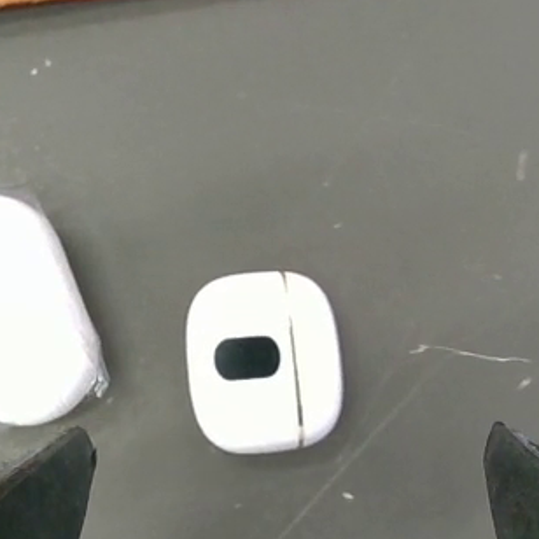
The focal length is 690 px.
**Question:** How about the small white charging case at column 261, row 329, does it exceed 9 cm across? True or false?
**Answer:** false

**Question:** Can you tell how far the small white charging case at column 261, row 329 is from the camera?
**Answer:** ~19.5 cm

